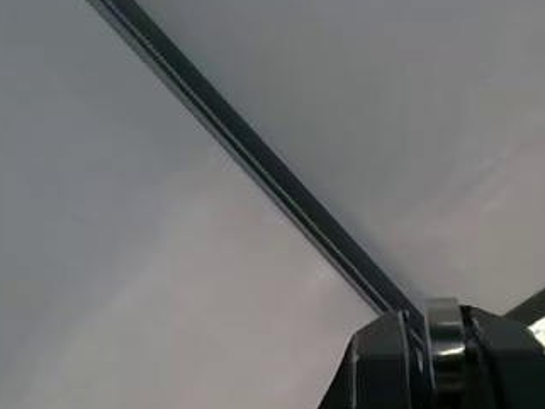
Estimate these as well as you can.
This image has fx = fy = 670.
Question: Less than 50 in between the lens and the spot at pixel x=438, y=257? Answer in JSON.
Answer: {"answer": true}

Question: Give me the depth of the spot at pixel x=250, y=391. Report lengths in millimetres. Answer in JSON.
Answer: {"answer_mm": 903}

